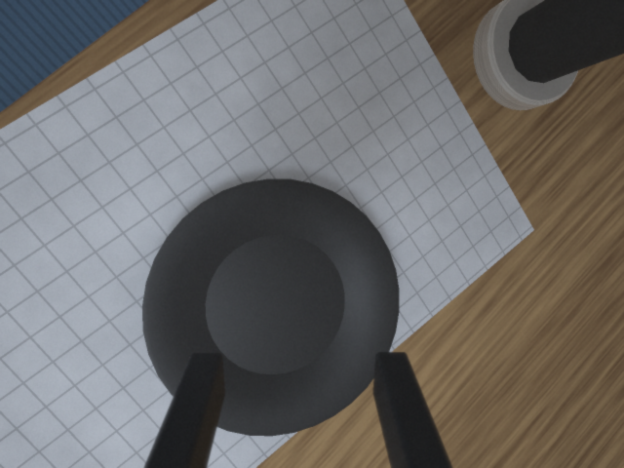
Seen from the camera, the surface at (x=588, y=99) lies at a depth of 35.8 cm.
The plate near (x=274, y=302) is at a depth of 29.2 cm.
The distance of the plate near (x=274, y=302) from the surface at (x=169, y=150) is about 12.8 cm.
